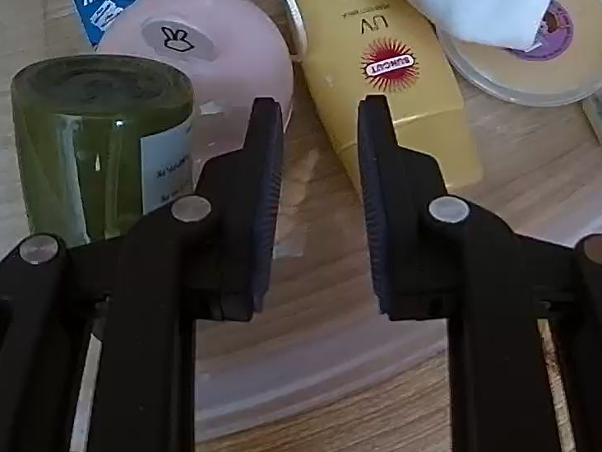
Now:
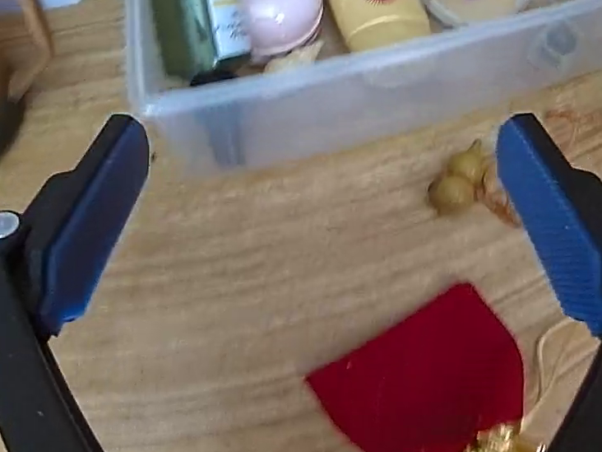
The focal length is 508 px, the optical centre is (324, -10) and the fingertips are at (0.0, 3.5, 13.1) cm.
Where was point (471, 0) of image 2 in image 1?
[532, 63]
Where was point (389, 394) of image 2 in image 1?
out of view
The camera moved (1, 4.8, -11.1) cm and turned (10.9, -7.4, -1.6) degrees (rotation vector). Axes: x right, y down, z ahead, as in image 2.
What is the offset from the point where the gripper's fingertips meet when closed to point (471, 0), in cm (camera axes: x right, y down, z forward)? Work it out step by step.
In image 1: (532, 63)
Lens distortion: significant, but it mostly cancels in the depth
With the camera's turn undone = (532, 63) rotated by (-10.9, 7.4, 1.6) degrees = (623, 182)
Disparity in y = 182 - 0 = 182 px
Pixels from centre = 182 - (-10) = 192 px
Depth = (focal length * move down - pixels from centre * move ahead) / disparity = (508 * 4.8 - 192 * (-11.1)) / 182 = (2438.4 - (-2131.2)) / 182 = 4569.6 / 182 = 25.1 cm
Right of the camera: about 7.5 cm
Down from the camera: about 0.5 cm
From the fingertips = (right, down, depth) - fingertips = (7.5, 0.5, 25.1) - (0.0, 3.5, 13.1) = (7.5, -3.0, 12.0) cm
Is that point where the fingertips would close? no
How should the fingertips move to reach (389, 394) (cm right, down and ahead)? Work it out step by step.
In image 1: out of view, so can't triangulate
Estimated depth: about 13.5 cm
Right of the camera: about 2.3 cm
Down from the camera: about 14.1 cm
From the fingertips = (right, down, depth) - fingertips = (2.3, 14.1, 13.5) - (0.0, 3.5, 13.1) = (2.3, 10.6, 0.4) cm
Is that point where the fingertips would close? no
